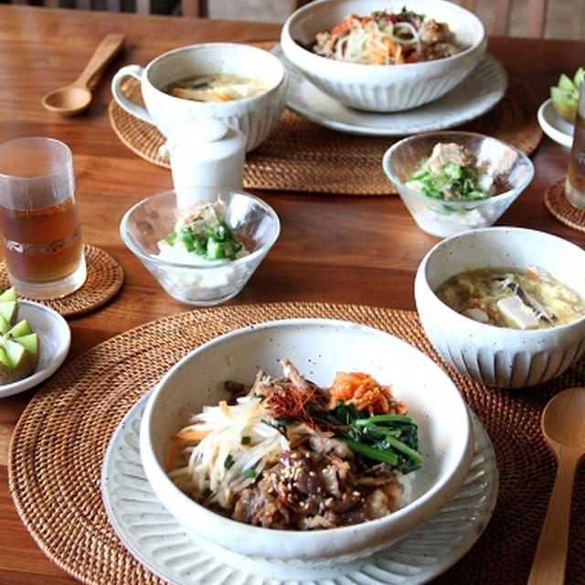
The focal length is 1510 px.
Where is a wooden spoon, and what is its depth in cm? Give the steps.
Position in the image: (79, 87)
Endpoints: (57, 111), (122, 35)
Size in pixels = √((122 − 57)² + (111 − 35)²) = 100 px
Actual size ≈ 9.1 cm
Depth = focal length × actual size ÷ size in pixels = 1510 × 9.1 ÷ 100 = 137.4 cm
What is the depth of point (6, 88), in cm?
138.6
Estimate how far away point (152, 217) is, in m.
1.152
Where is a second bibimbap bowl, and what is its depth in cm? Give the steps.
Position in the image: (304, 440)
Endpoints: (140, 442), (472, 437)
Size in pixels = √((472 − 140)² + (442 − 437)²) = 332 px
Actual size ≈ 20.6 cm
Depth = focal length × actual size ÷ size in pixels = 1510 × 20.6 ÷ 332 = 93.7 cm
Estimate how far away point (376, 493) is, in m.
0.912
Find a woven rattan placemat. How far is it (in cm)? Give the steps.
Position in the image: (327, 147)
Endpoints: (133, 151), (539, 136)
Size in pixels = √((539 − 133)² + (151 − 136)²) = 406 px
Actual size ≈ 34.7 cm
Depth = focal length × actual size ÷ size in pixels = 1510 × 34.7 ÷ 406 = 129.1 cm
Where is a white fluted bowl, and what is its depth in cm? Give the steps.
Position in the image: (321, 368)
Endpoints: (143, 423), (472, 431)
Size in pixels = √((472 − 143)² + (431 − 423)²) = 329 px
Actual size ≈ 20.9 cm
Depth = focal length × actual size ÷ size in pixels = 1510 × 20.9 ÷ 329 = 95.9 cm
